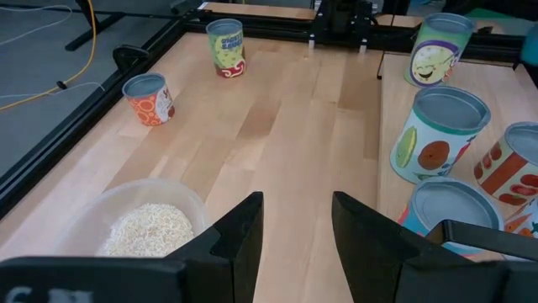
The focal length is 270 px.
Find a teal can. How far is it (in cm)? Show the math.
Location: (447, 29)
Edges: (416, 40), (457, 59)
Span in the image = √((457 − 416)² + (59 − 40)²) = 45 px
Real span ≈ 6.0 cm
Depth = focal length × real span / span in the image = 270 × 6.0 / 45 = 36.0 cm
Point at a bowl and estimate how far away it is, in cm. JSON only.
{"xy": [82, 238], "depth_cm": 28.3}
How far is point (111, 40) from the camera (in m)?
2.401
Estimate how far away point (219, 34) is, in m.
0.465
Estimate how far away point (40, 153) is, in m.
0.379
